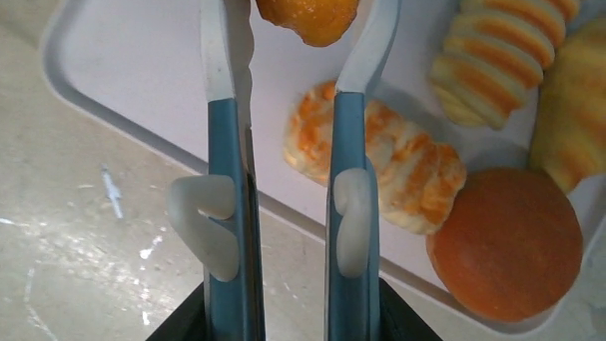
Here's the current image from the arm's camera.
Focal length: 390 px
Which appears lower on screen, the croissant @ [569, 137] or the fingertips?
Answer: the fingertips
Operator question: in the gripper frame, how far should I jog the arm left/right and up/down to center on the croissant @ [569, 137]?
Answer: 17.3 cm to the right / 2.4 cm down
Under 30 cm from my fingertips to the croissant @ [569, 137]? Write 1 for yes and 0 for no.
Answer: 1
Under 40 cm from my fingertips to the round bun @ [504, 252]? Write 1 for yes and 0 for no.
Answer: 1
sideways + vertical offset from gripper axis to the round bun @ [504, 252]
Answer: 12.1 cm to the right / 7.4 cm down
